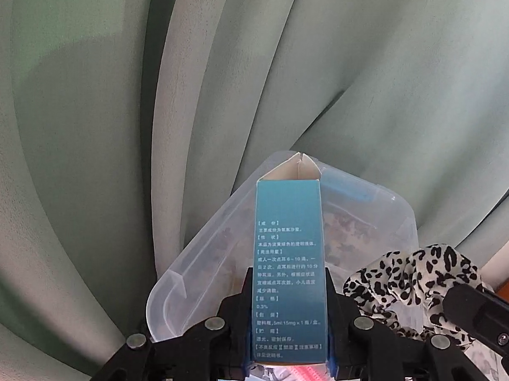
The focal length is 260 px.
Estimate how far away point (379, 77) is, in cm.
30.8
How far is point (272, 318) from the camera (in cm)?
7.9
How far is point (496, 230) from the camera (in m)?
0.402
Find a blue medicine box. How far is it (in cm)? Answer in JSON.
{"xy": [290, 320], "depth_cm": 7.8}
